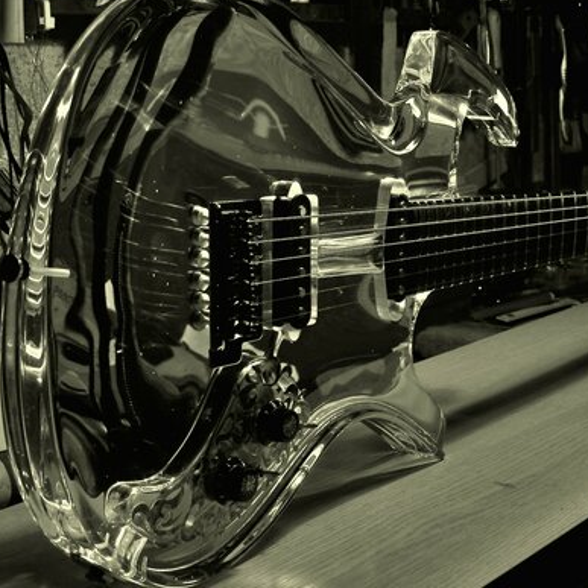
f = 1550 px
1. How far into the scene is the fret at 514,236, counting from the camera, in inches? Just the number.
40.2
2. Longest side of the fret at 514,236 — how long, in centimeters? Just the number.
5.1
